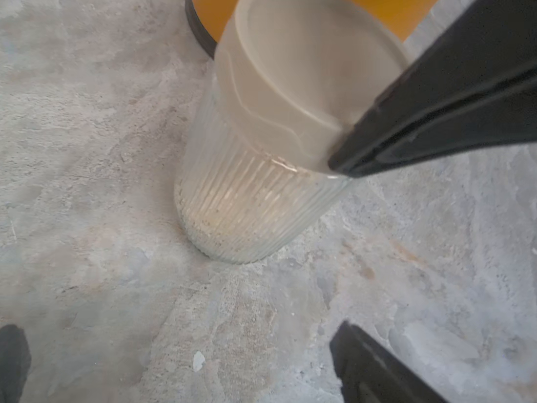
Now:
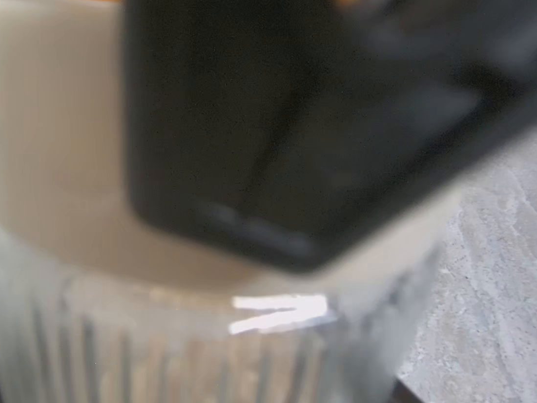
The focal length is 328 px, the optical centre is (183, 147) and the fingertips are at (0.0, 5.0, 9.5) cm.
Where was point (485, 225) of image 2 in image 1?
[488, 158]
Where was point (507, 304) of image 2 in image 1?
[484, 205]
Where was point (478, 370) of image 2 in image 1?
[452, 232]
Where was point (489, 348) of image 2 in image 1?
[463, 224]
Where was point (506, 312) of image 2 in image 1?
[481, 209]
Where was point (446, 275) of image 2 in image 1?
[449, 182]
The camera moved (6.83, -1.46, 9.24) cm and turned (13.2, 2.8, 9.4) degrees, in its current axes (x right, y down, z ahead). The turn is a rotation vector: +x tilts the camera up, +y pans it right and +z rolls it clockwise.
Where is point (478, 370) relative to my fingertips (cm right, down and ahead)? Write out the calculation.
In image 1: (452, 232)
Lens distortion: small
Without the rotation = (452, 232) rotated by (-13.2, -2.8, -9.4) degrees = (461, 266)
Shift in y = 266 − 370 = -104 px
Pixels from centre = 266 − 147 = 119 px
Depth = (focal length × move down − pixels from centre × move ahead) ÷ shift = (328 × (-1.46) − 119 × 9.24) ÷ (-104) = (-478.88 − 1099.56) ÷ (-104) = -1578.44 ÷ (-104) = 15.2 cm
Right of the camera ≈ 13.8 cm
Down from the camera ≈ 9.7 cm
Offset = (right, down, depth) − fingertips = (13.8, 9.7, 15.2) − (0.0, 5.0, 9.5) = (13.8, 4.7, 5.7) cm
Is that point where the fingertips would close? no
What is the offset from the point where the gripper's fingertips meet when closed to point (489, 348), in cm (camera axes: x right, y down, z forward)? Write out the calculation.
In image 1: (463, 224)
Lens distortion: small
Without the rotation = (463, 224) rotated by (-13.2, -2.8, -9.4) degrees = (469, 256)
Shift in y = 256 − 348 = -92 px
Pixels from centre = 256 − 147 = 109 px
Depth = (focal length × move down − pixels from centre × move ahead) ÷ shift = (328 × (-1.46) − 109 × 9.24) ÷ (-92) = (-478.88 − 1007.16) ÷ (-92) = -1486.04 ÷ (-92) = 16.2 cm
Right of the camera ≈ 15.3 cm
Down from the camera ≈ 9.3 cm
Offset = (right, down, depth) − fingertips = (15.3, 9.3, 16.2) − (0.0, 5.0, 9.5) = (15.3, 4.3, 6.7) cm
Is that point where the fingertips would close? no
